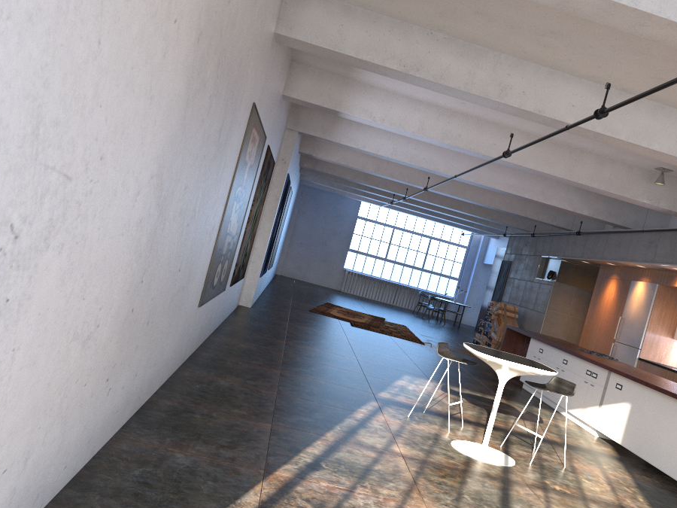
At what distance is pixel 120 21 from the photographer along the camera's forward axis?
7.94ft

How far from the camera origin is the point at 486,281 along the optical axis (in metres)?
25.8

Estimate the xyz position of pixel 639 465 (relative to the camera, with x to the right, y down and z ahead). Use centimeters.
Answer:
(349, 246, 750)

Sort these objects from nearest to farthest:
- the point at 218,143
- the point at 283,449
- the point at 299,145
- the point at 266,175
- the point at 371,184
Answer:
the point at 283,449 → the point at 218,143 → the point at 266,175 → the point at 299,145 → the point at 371,184

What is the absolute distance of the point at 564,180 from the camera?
10.2 meters

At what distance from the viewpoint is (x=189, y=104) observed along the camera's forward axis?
388 centimetres

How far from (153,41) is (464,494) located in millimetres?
3735

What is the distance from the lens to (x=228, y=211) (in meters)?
7.02

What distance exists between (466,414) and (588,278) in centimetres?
915

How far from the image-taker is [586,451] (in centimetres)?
754

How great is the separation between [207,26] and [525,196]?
10.2m

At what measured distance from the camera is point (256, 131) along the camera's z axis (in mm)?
7598

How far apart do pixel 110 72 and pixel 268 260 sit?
1237 cm

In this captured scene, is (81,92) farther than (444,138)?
No

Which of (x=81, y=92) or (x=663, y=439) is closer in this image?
(x=81, y=92)

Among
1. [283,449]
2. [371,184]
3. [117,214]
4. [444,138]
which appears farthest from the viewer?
[371,184]

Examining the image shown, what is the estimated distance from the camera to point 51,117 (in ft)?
6.75

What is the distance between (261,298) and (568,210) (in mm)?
6883

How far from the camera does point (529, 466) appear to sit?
617 centimetres

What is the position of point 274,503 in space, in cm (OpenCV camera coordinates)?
(-37, 143, 381)

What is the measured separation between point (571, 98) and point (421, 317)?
640 inches

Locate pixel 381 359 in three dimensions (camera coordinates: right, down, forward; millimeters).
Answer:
(693, 1680, 10572)

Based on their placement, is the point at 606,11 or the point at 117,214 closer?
the point at 117,214
